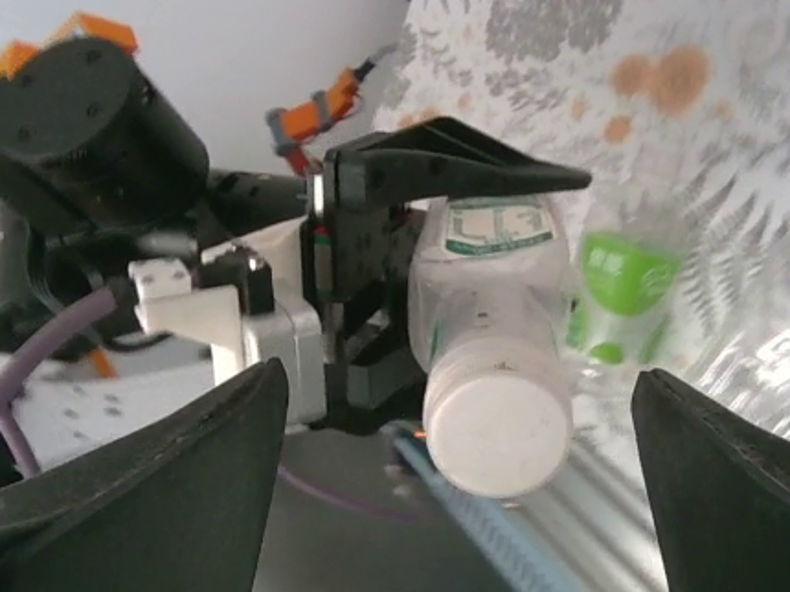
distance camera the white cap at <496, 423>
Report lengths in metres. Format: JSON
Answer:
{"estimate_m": 0.188}
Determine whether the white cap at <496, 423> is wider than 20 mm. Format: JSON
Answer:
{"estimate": true}
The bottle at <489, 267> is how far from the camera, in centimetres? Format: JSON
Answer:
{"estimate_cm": 25.5}
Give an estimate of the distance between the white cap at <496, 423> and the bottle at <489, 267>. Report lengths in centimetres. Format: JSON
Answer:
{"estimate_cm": 7.9}
